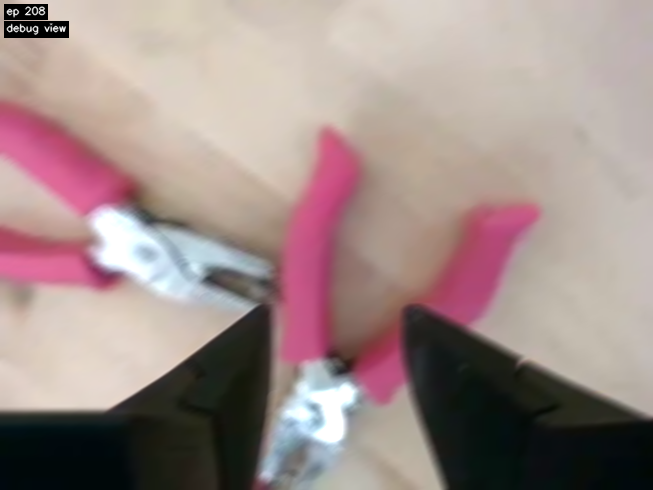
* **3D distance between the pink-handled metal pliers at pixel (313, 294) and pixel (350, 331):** 0.021m
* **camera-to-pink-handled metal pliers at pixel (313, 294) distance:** 0.145m
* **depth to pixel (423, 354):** 0.092m
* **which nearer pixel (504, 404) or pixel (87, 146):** pixel (504, 404)
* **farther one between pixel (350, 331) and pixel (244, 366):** pixel (350, 331)
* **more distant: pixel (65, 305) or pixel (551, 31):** pixel (65, 305)
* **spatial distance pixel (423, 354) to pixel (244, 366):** 0.040m
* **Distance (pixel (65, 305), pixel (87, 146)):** 0.070m
